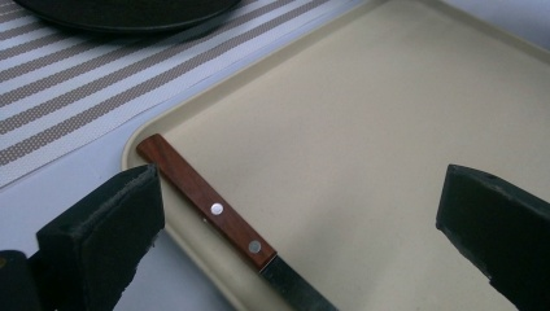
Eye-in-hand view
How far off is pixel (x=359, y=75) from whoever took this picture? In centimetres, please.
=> It's 24.3 centimetres away.
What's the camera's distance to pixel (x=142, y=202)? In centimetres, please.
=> 7.5 centimetres from the camera.
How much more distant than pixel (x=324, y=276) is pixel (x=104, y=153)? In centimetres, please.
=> Pixel (x=104, y=153) is 2.5 centimetres farther back.
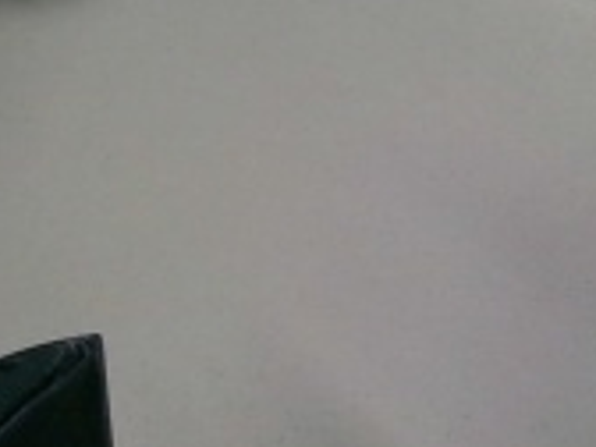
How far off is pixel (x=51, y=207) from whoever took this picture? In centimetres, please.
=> It's 22.6 centimetres away.
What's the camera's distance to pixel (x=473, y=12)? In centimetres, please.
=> 22.4 centimetres from the camera.
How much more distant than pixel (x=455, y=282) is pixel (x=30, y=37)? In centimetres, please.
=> Pixel (x=30, y=37) is 12.2 centimetres farther back.
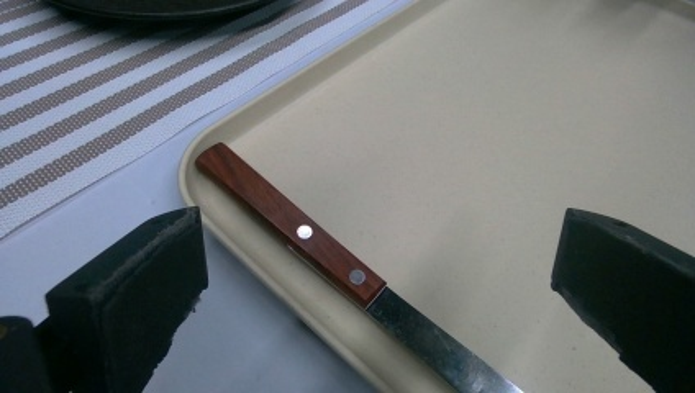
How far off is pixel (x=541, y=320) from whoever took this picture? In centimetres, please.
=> It's 14.1 centimetres away.
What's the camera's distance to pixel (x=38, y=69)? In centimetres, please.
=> 19.9 centimetres from the camera.
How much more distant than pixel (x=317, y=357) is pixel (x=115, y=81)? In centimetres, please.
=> Pixel (x=115, y=81) is 7.0 centimetres farther back.
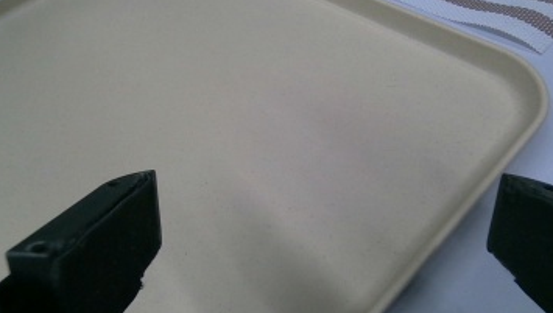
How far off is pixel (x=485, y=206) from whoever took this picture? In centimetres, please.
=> It's 13.3 centimetres away.
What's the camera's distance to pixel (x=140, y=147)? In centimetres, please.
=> 18.6 centimetres from the camera.
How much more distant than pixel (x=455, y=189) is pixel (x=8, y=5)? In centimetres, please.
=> Pixel (x=8, y=5) is 15.9 centimetres farther back.
